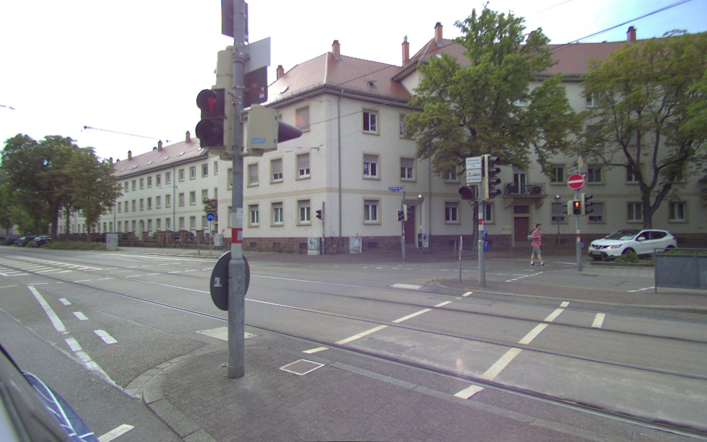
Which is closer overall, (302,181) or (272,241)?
(302,181)

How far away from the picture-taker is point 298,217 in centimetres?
2471

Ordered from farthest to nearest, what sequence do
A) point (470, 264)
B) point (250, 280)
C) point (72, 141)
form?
1. point (72, 141)
2. point (470, 264)
3. point (250, 280)

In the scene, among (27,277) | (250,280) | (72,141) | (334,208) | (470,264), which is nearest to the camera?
(250,280)

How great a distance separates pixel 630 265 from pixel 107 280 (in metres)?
19.6

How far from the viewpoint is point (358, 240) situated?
23.8 meters

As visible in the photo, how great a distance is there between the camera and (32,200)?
49953mm

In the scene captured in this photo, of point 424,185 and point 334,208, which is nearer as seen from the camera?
point 334,208

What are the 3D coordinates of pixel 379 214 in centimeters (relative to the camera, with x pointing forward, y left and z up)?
(2510, -216, 38)

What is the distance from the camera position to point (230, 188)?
1172 inches

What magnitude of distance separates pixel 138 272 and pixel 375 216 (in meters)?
14.9

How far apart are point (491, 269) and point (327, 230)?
10.7 m

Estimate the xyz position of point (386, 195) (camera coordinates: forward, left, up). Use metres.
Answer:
(25.39, -2.69, 1.67)

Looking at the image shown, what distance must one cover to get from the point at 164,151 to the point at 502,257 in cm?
5396

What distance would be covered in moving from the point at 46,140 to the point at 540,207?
54.4 meters

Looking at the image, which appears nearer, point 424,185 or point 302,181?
point 302,181

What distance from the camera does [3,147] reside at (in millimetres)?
41780

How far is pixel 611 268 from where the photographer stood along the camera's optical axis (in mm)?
14863

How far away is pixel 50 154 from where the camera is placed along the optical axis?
41.4 metres

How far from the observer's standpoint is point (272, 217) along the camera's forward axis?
1038 inches

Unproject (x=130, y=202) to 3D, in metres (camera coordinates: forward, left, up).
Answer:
(55.97, 33.15, 2.59)

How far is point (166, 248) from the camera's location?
3553 cm

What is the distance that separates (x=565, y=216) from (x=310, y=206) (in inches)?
807
